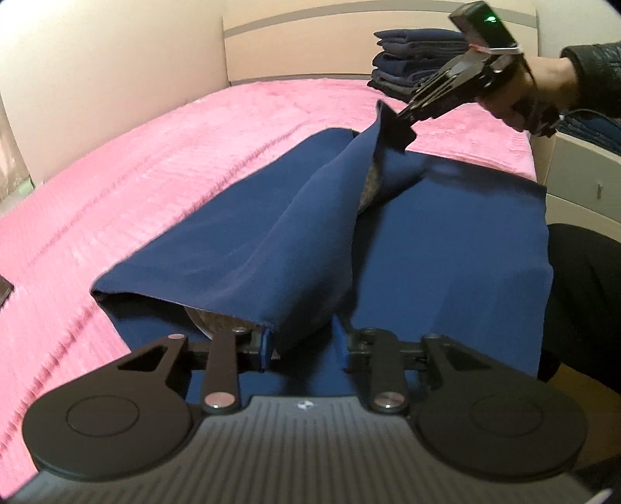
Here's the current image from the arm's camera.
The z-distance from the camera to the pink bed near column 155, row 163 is 23.3 inches.
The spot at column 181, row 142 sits 26.6 inches from the camera.
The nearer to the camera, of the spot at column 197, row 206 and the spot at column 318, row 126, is the spot at column 197, row 206.
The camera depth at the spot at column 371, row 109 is 25.5 inches.
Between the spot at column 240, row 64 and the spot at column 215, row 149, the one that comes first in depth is the spot at column 215, row 149.
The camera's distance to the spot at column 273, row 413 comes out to 2.2 inches.
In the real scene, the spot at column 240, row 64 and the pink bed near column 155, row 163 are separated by 47.7 inches, point to point.
